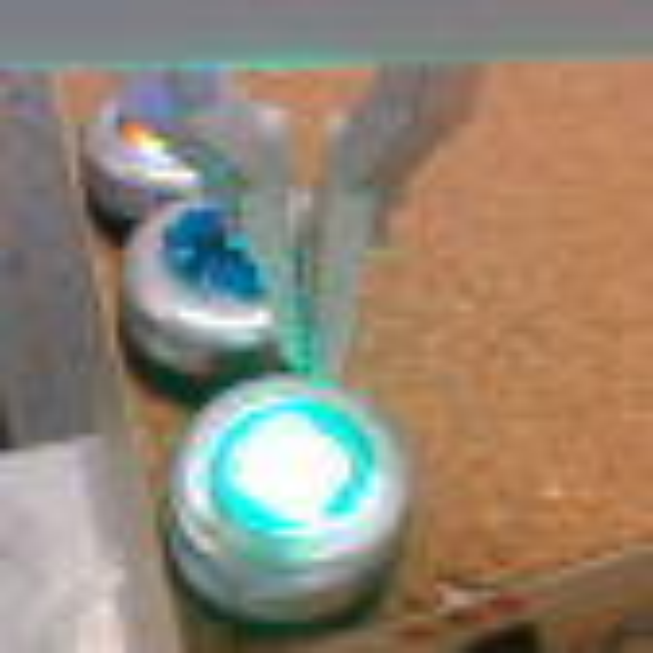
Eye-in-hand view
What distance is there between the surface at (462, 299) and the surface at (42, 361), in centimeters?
about 120.6 cm
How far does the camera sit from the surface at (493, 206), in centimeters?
about 36.2 cm
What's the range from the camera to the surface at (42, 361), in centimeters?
about 139.5 cm
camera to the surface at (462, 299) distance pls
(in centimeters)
about 32.2 cm
